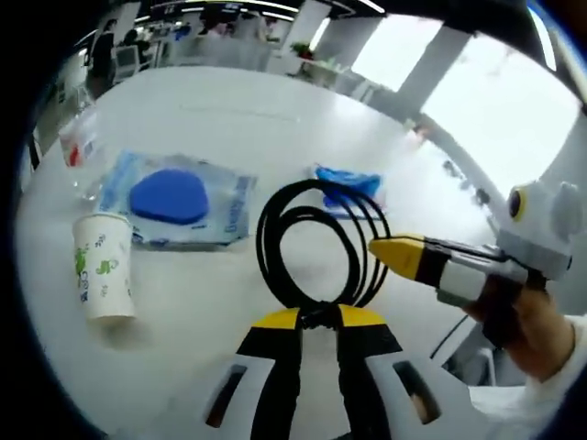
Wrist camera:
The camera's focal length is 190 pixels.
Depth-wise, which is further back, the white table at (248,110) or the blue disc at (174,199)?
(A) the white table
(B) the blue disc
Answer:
A
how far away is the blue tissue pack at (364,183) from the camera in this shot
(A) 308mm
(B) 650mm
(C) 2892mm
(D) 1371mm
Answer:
A
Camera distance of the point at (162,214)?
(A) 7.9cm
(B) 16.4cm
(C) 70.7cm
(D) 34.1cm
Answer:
B
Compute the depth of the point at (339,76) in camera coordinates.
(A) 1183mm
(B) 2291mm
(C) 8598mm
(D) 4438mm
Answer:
B
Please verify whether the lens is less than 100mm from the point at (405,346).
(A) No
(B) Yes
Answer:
A
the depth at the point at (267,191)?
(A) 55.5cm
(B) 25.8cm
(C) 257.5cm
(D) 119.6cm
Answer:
B
